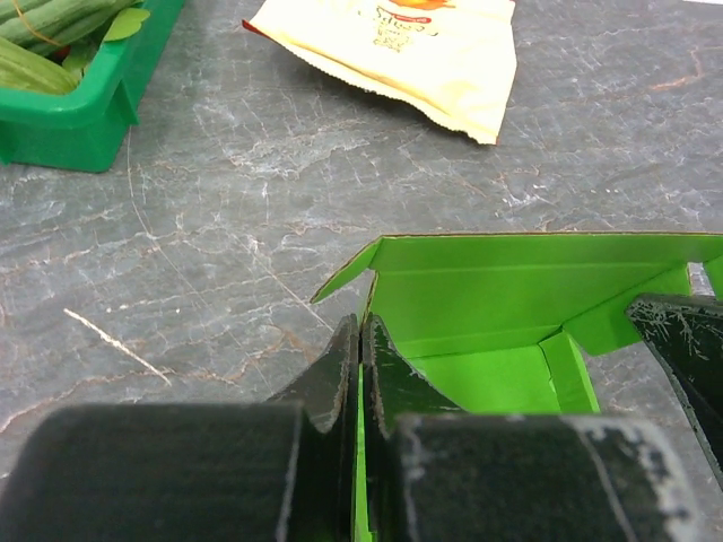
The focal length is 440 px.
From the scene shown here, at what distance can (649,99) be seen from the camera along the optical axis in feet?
1.33

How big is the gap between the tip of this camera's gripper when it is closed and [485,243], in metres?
0.05

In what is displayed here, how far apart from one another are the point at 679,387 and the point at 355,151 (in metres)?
0.23

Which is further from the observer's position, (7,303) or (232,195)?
(232,195)

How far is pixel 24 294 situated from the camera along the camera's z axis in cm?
22.6

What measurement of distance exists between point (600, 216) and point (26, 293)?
361 mm

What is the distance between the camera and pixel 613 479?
0.03 meters

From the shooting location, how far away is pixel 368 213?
0.941ft

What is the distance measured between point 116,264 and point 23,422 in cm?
8.6

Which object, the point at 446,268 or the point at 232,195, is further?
the point at 232,195

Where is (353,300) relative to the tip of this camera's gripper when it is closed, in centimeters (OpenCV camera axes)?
(-0.7, -0.3, 10.5)

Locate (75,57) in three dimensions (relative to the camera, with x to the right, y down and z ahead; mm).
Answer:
(-182, -134, 273)

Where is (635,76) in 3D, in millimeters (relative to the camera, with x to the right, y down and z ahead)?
(257, -189, 423)

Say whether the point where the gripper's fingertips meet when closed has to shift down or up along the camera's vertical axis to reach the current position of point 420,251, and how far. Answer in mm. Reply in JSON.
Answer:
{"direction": "up", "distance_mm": 26}

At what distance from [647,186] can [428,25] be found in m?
0.21

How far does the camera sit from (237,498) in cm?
3.0

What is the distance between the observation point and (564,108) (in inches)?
14.84

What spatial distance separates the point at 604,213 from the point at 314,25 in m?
0.25

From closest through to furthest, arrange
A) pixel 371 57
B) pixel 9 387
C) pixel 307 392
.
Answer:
pixel 307 392, pixel 9 387, pixel 371 57

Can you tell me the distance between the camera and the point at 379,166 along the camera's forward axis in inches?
12.16

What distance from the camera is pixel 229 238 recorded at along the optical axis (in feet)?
0.86

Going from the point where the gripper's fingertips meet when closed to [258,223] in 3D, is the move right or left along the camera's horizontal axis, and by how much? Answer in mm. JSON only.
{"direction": "left", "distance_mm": 65}

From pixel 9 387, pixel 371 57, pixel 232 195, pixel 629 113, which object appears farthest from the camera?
pixel 629 113

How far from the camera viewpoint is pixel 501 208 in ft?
1.01

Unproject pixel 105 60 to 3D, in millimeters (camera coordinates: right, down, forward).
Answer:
(-138, -112, 231)

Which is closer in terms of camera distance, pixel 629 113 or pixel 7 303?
pixel 7 303

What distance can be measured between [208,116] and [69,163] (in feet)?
0.30
